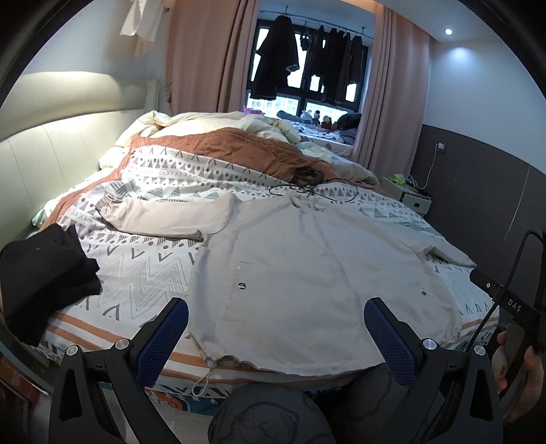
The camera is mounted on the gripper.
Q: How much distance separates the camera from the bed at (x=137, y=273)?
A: 14.8 in.
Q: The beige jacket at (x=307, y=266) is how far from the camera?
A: 19.4 in.
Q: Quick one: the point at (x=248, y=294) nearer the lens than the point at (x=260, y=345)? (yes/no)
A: No.
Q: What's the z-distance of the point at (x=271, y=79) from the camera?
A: 66.2 in.
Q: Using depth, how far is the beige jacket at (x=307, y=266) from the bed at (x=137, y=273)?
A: 15.4 in.
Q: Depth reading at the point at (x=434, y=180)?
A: 63.1 in.
